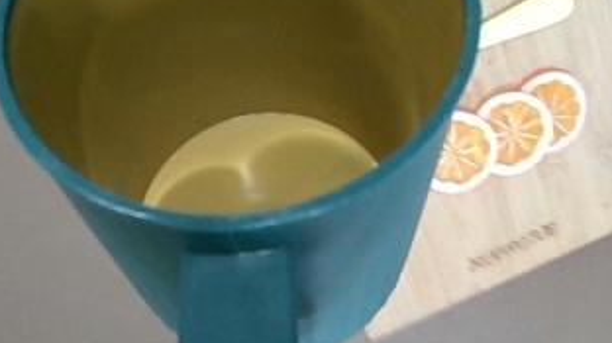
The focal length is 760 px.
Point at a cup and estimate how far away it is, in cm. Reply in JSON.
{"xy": [238, 28], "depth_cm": 17.6}
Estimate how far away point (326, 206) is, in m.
0.107
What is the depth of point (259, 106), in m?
0.204
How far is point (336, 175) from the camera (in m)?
0.200
